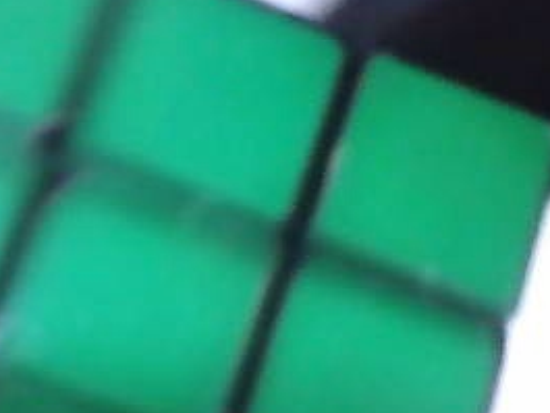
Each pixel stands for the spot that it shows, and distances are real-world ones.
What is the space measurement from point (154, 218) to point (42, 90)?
0.012 metres

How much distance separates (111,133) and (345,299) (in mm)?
22

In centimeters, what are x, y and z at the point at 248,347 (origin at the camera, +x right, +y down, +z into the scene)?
(-0.2, 1.1, 7.0)

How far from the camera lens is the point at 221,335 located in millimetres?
70

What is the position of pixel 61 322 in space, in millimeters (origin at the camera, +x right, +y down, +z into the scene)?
(-15, 8, 66)

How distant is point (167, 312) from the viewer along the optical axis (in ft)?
0.225

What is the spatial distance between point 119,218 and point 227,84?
0.54 inches

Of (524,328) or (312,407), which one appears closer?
(312,407)

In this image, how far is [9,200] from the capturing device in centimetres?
6.6

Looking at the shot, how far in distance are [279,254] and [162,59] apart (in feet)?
0.056

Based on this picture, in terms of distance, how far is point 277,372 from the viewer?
71 millimetres

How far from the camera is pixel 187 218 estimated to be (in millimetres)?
71

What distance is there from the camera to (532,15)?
8.2 centimetres

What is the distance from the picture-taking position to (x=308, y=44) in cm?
7.7

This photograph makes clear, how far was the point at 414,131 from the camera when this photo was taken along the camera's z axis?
0.079m

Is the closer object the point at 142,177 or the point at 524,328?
the point at 142,177

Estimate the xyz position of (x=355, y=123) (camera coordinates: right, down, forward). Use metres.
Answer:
(0.006, -0.006, 0.077)

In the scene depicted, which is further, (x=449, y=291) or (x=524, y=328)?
(x=524, y=328)

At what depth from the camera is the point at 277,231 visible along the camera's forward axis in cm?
7.3
